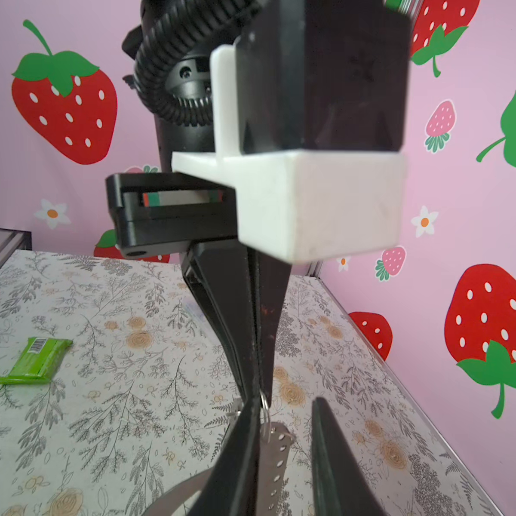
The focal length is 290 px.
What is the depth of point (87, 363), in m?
0.413
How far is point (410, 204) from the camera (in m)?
0.655
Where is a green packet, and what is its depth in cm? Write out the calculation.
Location: (38, 362)
Edge pixels: (22, 352), (52, 376)
Apparent size = √((52 − 22)² + (376 − 352)²) = 38 px
Real size ≈ 5.3 cm
Distance from the camera = focal length × real size / apparent size = 290 × 5.3 / 38 = 40.4 cm
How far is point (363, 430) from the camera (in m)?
0.462
